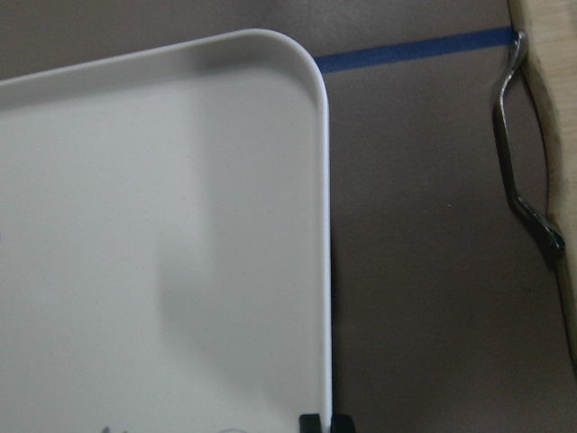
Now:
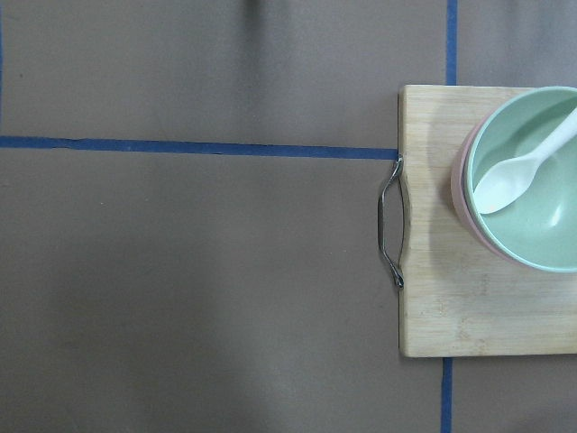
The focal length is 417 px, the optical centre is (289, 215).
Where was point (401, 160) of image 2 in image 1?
[523, 36]
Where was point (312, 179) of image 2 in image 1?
[375, 100]
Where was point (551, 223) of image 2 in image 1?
out of view
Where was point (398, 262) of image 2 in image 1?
[545, 212]
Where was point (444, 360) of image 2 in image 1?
out of view
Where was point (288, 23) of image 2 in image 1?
out of view
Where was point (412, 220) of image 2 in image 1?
[562, 133]
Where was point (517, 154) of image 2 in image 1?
out of view
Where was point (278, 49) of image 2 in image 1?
out of view
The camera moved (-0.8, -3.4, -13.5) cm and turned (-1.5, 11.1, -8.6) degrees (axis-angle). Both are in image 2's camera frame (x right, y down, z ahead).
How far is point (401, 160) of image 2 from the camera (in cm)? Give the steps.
Same point in image 1: (523, 36)
Lens distortion: small
With the camera's turn undone = (523, 36) rotated by (1.5, -11.1, 8.6) degrees = (450, 68)
Disparity in y = 68 - 160 = -92 px
Pixels from centre = 68 - 215 = -147 px
Depth = (focal length × move down - pixels from centre × move ahead) / disparity = (417 × (-3.4) - (-147) × (-13.5)) / (-92) = (-1417.8 - 1984.5) / (-92) = -3402.3 / (-92) = 37.0 cm
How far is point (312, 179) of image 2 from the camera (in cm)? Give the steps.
Same point in image 1: (375, 100)
Lens distortion: small
With the camera's turn undone = (375, 100) rotated by (1.5, -11.1, 8.6) degrees = (310, 99)
Disparity in y = 99 - 179 = -80 px
Pixels from centre = 99 - 215 = -116 px
Depth = (focal length × move down - pixels from centre × move ahead) / disparity = (417 × (-3.4) - (-116) × (-13.5)) / (-80) = (-1417.8 - 1566) / (-80) = -2983.8 / (-80) = 37.3 cm
